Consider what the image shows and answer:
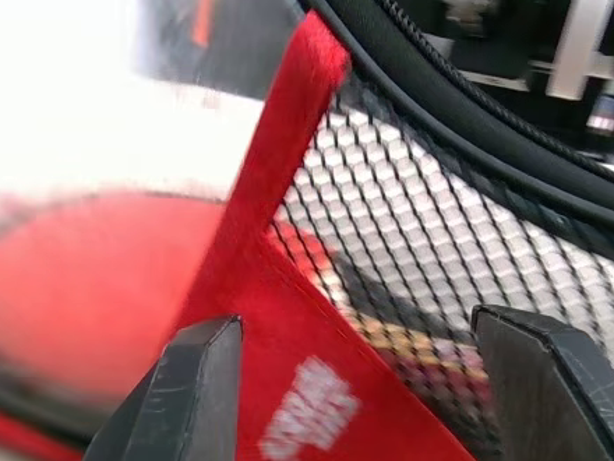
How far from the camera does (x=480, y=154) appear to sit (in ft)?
0.366

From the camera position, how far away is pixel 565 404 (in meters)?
0.069

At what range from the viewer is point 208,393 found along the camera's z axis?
0.073 metres

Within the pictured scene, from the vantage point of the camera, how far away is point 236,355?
3.77 inches

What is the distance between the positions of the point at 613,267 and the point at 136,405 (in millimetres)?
93

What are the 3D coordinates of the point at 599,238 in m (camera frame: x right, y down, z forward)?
(0.058, 0.002, 0.110)

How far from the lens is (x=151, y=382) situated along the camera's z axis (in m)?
0.072

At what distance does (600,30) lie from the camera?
0.159 metres

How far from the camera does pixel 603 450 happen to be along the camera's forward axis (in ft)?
0.199

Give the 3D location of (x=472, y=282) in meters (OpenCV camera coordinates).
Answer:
(0.034, 0.011, 0.114)

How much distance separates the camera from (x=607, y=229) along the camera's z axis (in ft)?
0.359

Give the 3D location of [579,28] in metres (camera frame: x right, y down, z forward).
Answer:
(0.076, -0.056, 0.158)

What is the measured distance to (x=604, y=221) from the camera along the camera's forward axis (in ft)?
0.359
